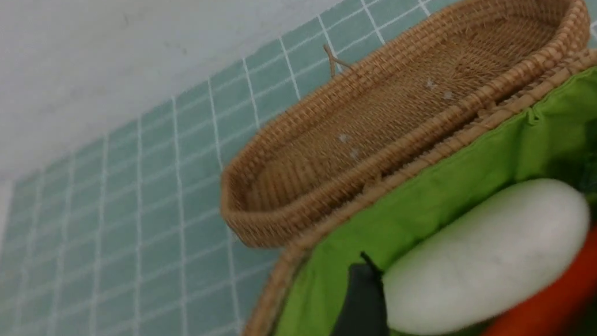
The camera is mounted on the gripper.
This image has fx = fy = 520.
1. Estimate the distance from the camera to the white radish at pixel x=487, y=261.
276mm
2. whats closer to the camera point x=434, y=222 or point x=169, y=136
Point x=434, y=222
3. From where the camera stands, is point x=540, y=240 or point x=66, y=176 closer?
Point x=540, y=240
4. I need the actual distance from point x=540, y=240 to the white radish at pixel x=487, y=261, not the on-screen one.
29mm
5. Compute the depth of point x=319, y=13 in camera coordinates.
581mm
